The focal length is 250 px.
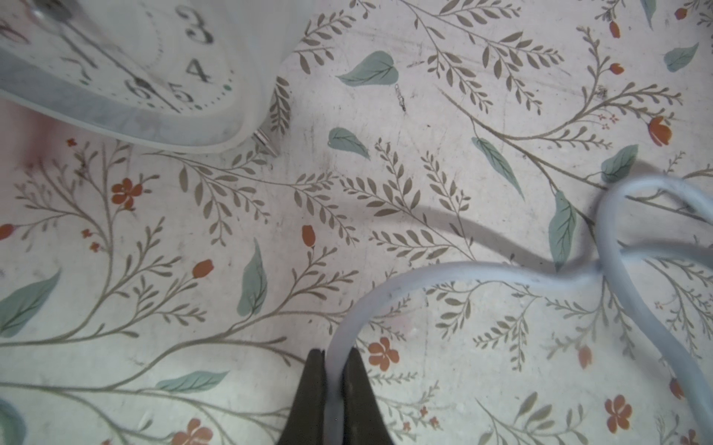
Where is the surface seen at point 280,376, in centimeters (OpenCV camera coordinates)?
(-2.6, 6.5, 11.2)

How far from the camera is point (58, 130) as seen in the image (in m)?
0.115

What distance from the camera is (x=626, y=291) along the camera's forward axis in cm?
12.5

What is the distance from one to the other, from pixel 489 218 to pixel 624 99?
104 millimetres

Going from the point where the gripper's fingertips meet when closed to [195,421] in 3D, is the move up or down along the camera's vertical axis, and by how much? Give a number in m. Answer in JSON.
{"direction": "down", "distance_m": 0.031}

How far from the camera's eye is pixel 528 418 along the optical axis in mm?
118

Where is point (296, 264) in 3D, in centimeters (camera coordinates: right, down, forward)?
(-2.0, 1.9, 11.7)

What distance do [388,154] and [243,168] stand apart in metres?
0.071

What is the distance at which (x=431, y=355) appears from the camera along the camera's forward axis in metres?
0.118

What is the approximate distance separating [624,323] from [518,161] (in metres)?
0.092

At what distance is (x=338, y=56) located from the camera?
5.06 inches

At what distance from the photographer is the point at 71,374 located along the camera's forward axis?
106 mm

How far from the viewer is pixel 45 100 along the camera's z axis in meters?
0.090

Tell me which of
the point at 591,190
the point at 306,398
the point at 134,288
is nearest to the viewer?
the point at 306,398

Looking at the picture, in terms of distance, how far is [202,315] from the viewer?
112 millimetres

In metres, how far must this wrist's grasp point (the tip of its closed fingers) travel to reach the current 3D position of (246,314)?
0.047

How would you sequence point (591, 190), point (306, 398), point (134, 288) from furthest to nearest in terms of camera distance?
point (591, 190) > point (134, 288) > point (306, 398)

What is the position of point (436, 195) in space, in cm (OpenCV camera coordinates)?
(4.9, -1.2, 12.6)

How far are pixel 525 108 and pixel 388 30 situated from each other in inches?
3.27

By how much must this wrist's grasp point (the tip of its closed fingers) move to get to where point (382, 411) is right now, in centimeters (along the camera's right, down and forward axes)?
(2.0, 3.1, 1.8)

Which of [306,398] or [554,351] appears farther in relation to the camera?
[554,351]

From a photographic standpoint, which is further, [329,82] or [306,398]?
[329,82]

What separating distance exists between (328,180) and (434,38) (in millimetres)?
93

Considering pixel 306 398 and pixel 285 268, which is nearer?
pixel 306 398

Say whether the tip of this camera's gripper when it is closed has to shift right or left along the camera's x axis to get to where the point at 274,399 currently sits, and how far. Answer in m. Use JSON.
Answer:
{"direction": "left", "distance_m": 0.028}

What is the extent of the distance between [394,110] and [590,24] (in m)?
0.125

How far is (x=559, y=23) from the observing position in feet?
0.459
